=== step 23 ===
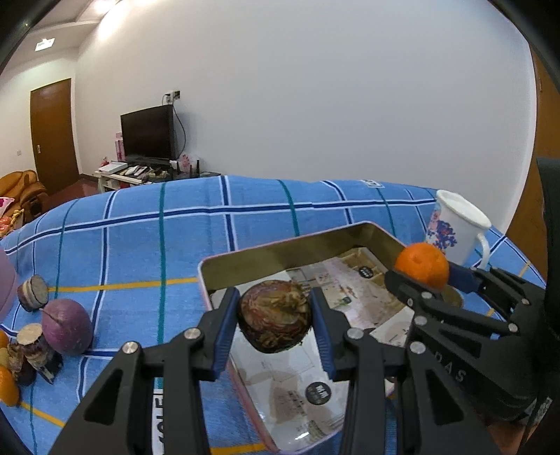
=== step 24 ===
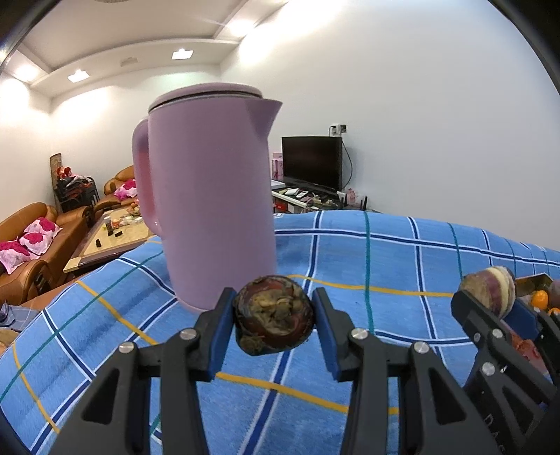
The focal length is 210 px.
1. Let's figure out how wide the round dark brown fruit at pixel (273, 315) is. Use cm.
~4.0 cm
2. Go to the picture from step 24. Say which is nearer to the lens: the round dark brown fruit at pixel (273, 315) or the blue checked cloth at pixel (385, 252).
The round dark brown fruit
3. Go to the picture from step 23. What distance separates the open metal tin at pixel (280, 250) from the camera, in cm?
~19.9 cm
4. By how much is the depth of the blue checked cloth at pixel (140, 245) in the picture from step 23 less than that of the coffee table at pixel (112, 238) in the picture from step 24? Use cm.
100.8 cm
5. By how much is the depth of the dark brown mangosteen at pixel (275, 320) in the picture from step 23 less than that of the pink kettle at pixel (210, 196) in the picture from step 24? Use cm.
7.5 cm
